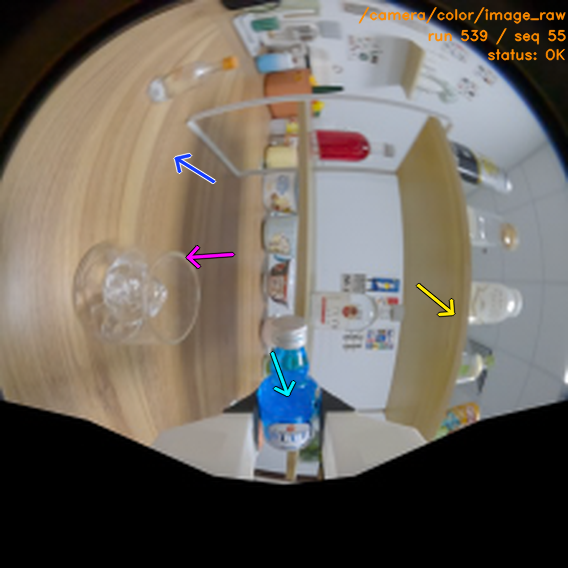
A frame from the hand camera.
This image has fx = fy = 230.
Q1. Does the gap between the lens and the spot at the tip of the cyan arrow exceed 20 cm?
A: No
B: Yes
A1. A

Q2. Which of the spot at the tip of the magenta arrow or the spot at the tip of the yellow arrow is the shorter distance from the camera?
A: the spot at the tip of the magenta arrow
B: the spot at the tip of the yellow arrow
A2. B

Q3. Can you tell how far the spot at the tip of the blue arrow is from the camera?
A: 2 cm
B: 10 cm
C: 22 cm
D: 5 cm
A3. C

